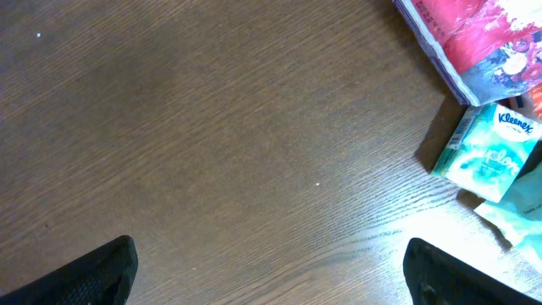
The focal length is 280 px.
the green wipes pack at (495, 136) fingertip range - 233 millimetres
